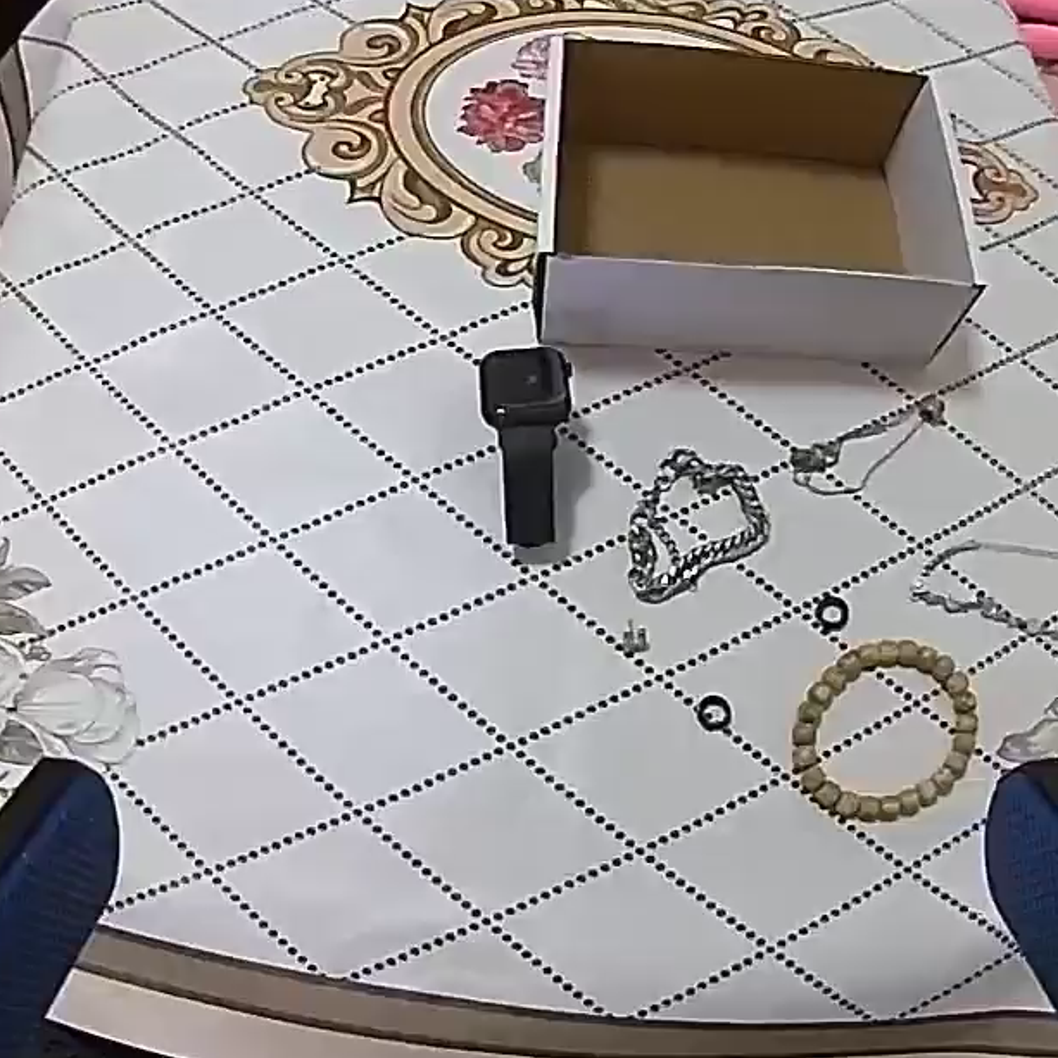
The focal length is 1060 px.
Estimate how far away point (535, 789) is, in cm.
38.3
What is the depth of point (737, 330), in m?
0.440
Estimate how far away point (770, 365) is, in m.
0.459
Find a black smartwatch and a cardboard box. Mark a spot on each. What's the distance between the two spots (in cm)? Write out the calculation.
Black smartwatch: at (522, 387), depth: about 39.6 cm
Cardboard box: at (732, 201), depth: about 49.0 cm
Difference across the image: about 13.7 cm
Depth difference = 49.0 - 39.6 = 9.4 cm
Total distance = sqrt(difference across the image^2 + depth difference^2) = sqrt(13.7^2 + 9.4^2) = 16.6 cm
